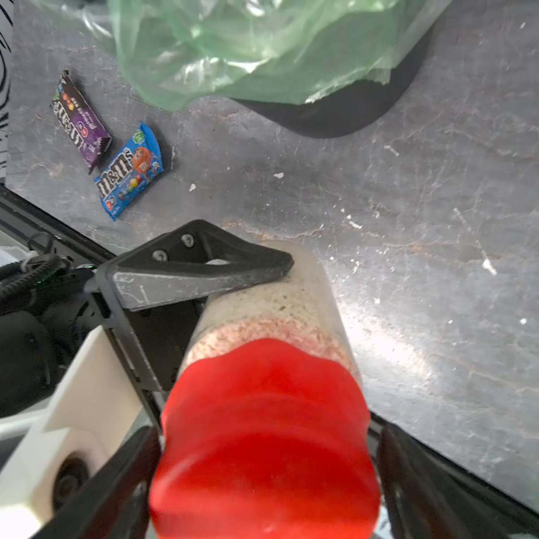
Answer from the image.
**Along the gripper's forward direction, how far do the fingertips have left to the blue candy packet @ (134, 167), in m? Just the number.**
0.338

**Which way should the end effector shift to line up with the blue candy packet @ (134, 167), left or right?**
left

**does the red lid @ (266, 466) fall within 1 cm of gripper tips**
no

